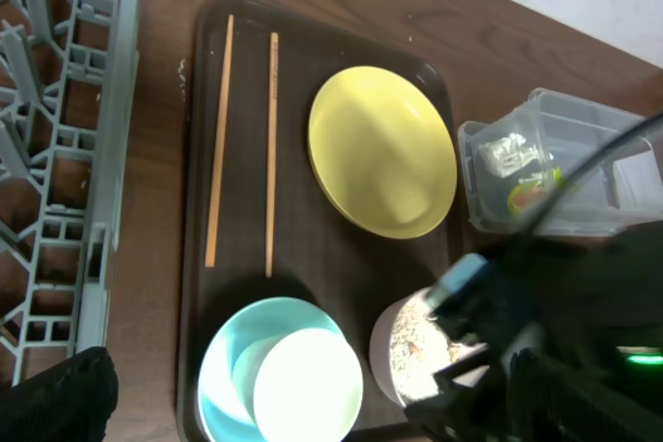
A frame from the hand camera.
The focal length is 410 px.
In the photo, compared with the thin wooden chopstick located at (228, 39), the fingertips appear lower.
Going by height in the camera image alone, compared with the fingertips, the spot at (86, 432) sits lower.
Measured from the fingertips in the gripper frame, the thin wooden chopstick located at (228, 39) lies 7.5 centimetres left, 6.2 centimetres up and 34.6 centimetres forward.
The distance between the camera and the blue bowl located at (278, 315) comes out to 30.0 centimetres.
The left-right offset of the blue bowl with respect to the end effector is 2.2 centimetres left.
